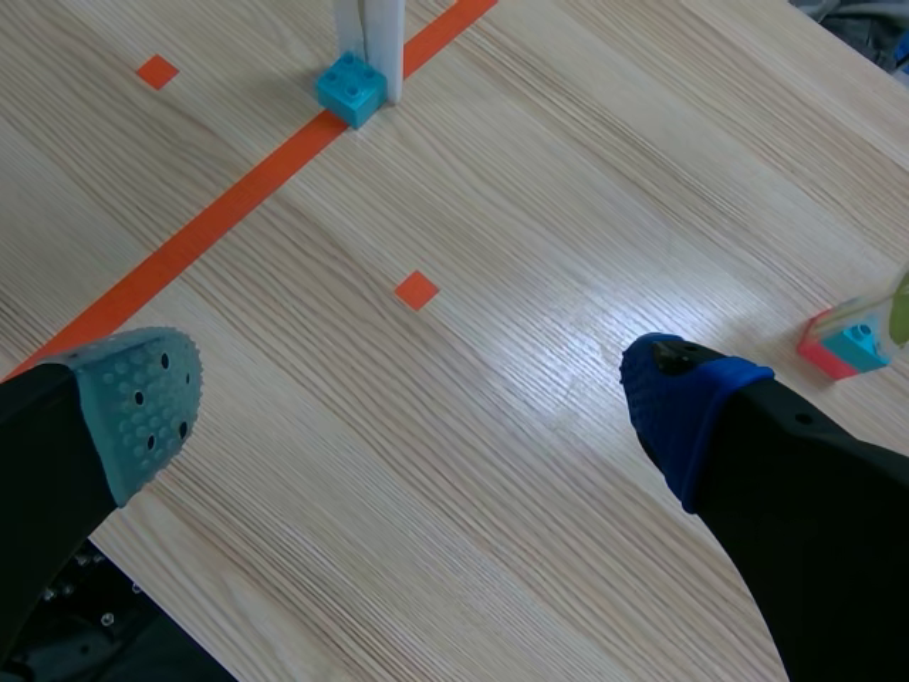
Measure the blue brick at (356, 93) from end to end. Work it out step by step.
True size ≈ 3.8 cm
Edges: (326, 71), (377, 109)
Apparent size = √((377 - 326)² + (109 - 71)²) = 64 px
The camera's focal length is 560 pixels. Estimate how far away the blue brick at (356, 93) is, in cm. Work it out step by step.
Distance from the camera = focal length × true size / apparent size = 560 × 3.8 / 64 = 33.2 cm
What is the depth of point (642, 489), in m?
0.322
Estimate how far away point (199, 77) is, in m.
0.353
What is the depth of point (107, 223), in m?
0.318
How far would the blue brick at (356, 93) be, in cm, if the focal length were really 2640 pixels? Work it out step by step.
Distance from the camera = focal length × true size / apparent size = 2640 × 3.8 / 64 = 156.8 cm
